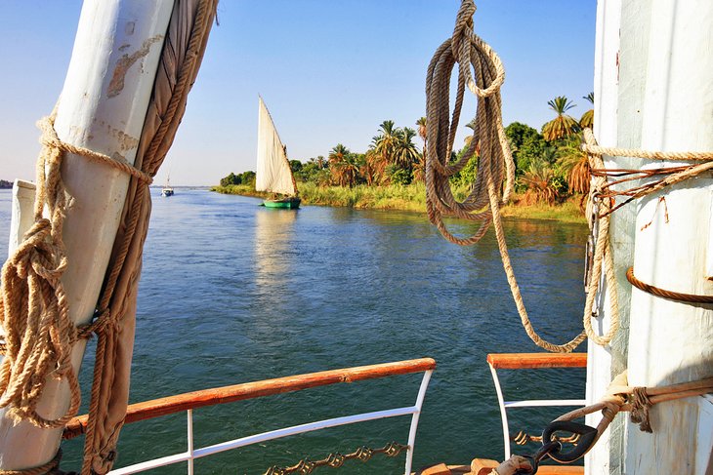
The camera sees the rope knot located at (641,409) at a depth of 2.25 metres.
The physical width of the rope knot located at (641,409) comes out to 0.07 metres.
From the lens, the varnished wood handrail located at (257,390) is about 2.42 metres away.
The real-world distance between the varnished wood handrail located at (257,390) and the rope knot located at (641,409) is approximately 1.35 metres.
The longest side of the rope knot located at (641,409) is approximately 0.15 metres.
